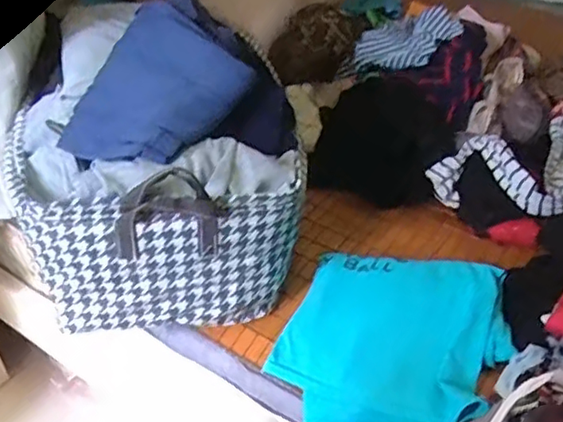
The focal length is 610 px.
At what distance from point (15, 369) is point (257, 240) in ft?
2.679

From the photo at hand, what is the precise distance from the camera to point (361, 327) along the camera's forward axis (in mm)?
714

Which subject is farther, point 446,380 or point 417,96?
point 417,96

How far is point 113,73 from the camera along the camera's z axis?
0.660m

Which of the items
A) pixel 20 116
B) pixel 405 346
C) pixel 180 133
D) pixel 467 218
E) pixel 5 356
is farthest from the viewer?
pixel 5 356

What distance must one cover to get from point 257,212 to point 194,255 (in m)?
0.085

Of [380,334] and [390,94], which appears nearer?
[380,334]

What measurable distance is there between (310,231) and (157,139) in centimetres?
32.7

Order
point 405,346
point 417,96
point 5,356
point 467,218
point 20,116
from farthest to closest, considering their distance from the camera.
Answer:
point 5,356, point 417,96, point 467,218, point 20,116, point 405,346

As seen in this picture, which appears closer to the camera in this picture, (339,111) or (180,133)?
(180,133)

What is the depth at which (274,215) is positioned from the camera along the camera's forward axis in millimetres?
657

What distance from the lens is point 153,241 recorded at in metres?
0.643

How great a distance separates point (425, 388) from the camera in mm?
660

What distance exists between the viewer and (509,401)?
580 millimetres

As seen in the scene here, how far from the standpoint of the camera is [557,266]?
2.371 ft

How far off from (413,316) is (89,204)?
38.3 cm

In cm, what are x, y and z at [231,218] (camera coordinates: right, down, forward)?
(-5.3, 0.9, 64.4)

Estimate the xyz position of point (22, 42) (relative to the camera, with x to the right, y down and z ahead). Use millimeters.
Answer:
(-341, -222, 805)

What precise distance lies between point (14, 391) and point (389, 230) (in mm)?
834

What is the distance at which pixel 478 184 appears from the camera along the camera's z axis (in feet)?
2.814

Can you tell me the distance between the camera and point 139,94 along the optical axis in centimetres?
62.3

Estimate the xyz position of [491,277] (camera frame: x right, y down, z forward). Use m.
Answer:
(0.248, 0.079, 0.712)

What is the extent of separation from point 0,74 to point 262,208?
1.302 feet
